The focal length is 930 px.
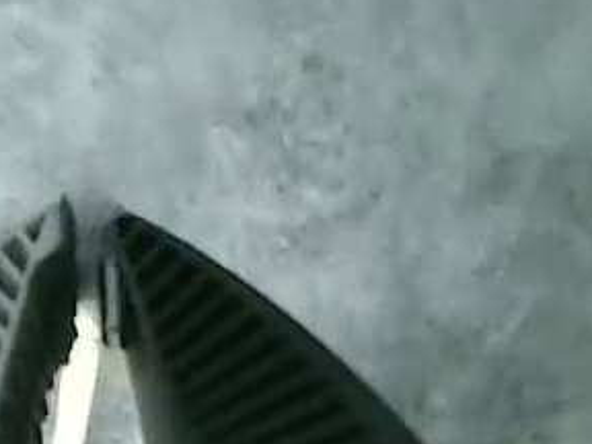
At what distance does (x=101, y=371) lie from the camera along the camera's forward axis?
233 mm

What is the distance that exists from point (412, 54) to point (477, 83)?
0.054 feet

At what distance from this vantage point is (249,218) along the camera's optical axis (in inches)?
8.82

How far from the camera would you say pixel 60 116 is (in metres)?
0.209

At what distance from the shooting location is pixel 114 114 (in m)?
0.210

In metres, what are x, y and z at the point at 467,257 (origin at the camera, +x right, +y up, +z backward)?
(0.041, -0.008, -0.233)

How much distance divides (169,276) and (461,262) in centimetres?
12.7

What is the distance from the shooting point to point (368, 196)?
224mm

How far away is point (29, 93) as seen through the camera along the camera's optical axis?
0.206 meters

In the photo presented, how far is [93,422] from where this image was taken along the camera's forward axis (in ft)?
0.791

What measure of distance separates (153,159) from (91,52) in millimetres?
29

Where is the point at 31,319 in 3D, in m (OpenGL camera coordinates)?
(-0.031, -0.012, -0.107)

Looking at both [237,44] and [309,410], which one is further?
[237,44]

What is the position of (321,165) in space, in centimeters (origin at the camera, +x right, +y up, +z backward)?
(0.6, 1.3, -22.0)

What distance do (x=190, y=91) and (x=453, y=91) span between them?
0.060m

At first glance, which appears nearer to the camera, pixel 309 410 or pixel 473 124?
pixel 309 410

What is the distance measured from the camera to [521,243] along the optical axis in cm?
23.3

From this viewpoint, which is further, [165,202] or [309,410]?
[165,202]

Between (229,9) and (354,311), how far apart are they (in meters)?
0.082

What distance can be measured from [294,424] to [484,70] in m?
0.138

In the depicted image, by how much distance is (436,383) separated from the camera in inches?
9.69
